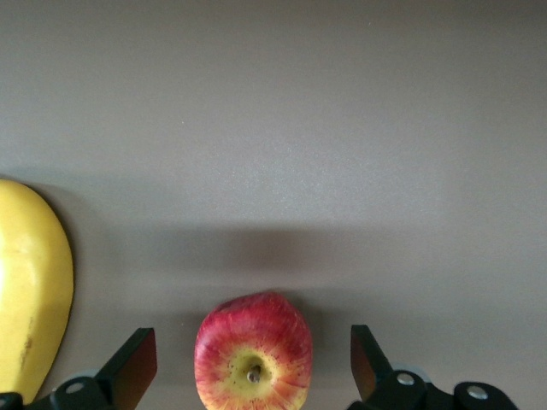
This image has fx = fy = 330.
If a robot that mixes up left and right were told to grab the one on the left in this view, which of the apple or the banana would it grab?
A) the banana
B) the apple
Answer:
B
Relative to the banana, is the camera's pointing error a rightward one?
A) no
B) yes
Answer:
B
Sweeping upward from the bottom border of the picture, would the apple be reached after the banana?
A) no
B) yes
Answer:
A
